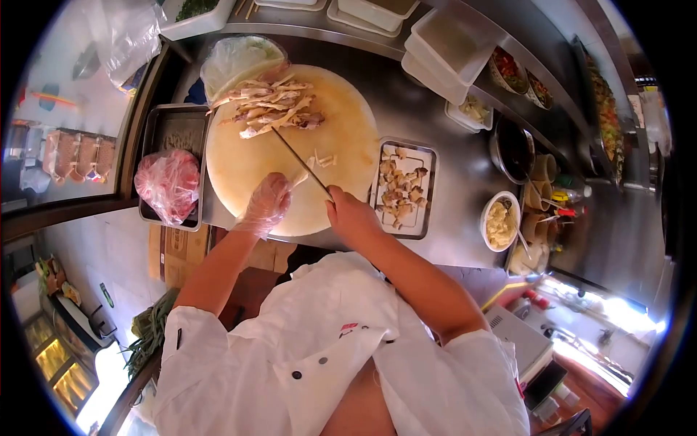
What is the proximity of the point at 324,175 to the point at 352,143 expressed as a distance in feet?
0.358

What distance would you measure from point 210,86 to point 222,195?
1.049ft

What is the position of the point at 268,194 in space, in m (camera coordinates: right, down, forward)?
(-0.159, -0.030, 0.468)

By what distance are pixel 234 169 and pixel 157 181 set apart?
24.8 cm

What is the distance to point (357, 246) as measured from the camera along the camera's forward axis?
1.305 ft

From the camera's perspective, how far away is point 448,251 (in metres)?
0.723

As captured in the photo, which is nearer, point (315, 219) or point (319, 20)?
point (319, 20)

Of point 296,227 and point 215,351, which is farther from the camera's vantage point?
point 296,227

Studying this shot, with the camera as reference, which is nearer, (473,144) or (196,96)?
(196,96)

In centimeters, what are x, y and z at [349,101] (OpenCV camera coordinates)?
(2.2, -28.3, 54.3)

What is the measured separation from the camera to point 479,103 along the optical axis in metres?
0.636

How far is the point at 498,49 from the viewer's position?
36.8cm

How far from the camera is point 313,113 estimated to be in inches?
20.98

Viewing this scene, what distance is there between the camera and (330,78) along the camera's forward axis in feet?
1.732

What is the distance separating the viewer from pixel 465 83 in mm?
352

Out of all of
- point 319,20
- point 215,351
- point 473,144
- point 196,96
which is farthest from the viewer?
point 473,144

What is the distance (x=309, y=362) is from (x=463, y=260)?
0.744 meters

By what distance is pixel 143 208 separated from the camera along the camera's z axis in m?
0.538

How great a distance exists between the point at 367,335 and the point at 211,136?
596mm

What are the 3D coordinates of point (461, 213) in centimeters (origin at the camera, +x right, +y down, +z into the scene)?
(44.7, 1.9, 74.3)

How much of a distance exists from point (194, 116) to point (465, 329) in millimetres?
877

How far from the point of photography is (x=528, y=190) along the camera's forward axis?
0.697 metres

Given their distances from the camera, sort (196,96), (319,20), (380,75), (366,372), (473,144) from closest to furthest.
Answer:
(366,372) → (319,20) → (196,96) → (380,75) → (473,144)
